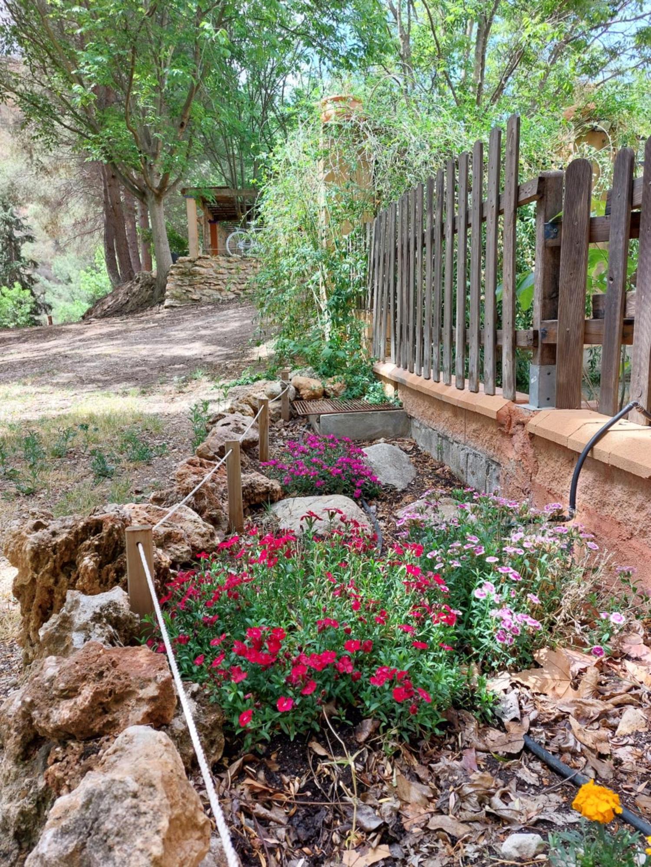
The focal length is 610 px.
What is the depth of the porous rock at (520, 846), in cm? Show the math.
Edge pixels: (501, 846), (544, 846)
Real size ~ 9.7 cm
Size in the image = 544 - 501 = 43 px
Distance from the camera = focal length * real size / size in the image = 610 * 9.7 / 43 = 137.6 cm
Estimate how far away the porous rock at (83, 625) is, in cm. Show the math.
Edge pixels: (39, 629), (139, 619)
Real size ~ 31.8 cm
Size in the image = sqrt((139 - 39)**2 + (629 - 619)**2) = 100 px
Distance from the camera = focal length * real size / size in the image = 610 * 31.8 / 100 = 194.0 cm
